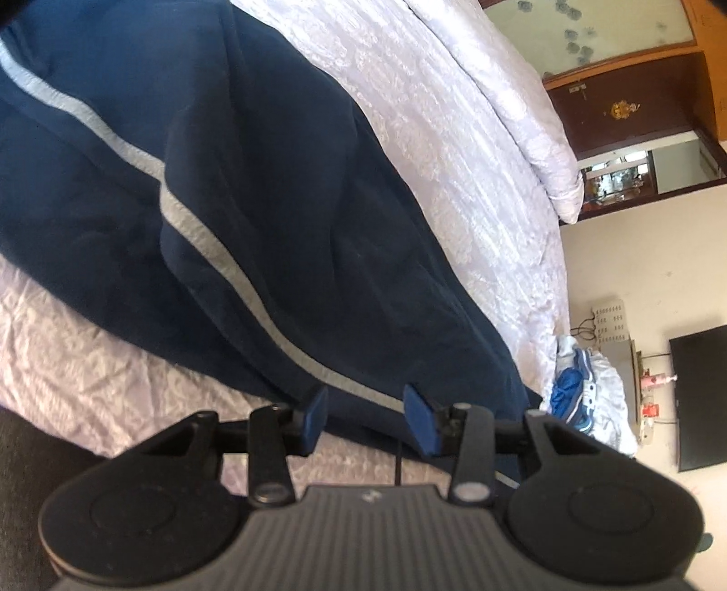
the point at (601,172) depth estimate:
240.4 centimetres
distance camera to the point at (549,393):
59.3 centimetres
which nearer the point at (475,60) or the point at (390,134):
The point at (390,134)
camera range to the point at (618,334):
155.5 centimetres
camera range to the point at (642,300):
155.9 centimetres
